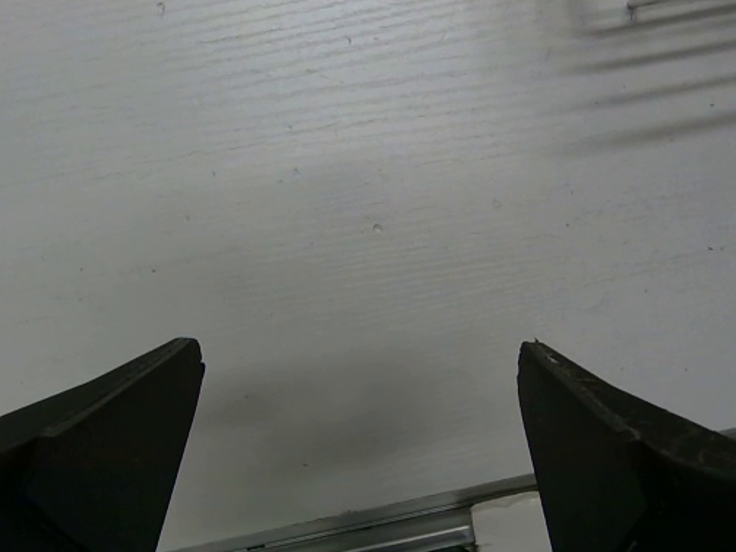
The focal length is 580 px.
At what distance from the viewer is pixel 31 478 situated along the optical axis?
0.259 feet

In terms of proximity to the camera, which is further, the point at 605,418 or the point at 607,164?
the point at 607,164

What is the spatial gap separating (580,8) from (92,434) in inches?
9.55

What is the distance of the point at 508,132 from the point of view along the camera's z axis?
9.74 inches

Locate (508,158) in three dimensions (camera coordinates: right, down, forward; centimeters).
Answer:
(6.1, -5.1, 24.9)

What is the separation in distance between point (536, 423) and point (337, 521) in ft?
0.567

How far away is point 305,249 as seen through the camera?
9.85 inches

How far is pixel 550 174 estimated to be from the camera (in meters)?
0.251

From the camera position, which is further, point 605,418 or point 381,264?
point 381,264

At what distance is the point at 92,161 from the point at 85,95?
0.026m

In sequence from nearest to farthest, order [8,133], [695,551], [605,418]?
1. [695,551]
2. [605,418]
3. [8,133]

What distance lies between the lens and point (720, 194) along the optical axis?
10.11 inches

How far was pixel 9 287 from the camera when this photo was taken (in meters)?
0.245

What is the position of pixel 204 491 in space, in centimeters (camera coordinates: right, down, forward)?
(-7.6, 10.0, 26.6)

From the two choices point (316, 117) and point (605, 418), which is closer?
point (605, 418)

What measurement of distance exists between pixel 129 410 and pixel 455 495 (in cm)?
20.3

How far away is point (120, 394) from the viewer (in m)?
0.105

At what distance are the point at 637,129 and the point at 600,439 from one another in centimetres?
19.9

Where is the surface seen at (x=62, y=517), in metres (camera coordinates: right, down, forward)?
(-0.046, 0.037, 0.086)

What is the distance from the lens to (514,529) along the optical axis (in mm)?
270

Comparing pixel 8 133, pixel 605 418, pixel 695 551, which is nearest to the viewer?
pixel 695 551

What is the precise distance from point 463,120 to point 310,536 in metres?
0.205

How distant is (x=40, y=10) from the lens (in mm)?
229
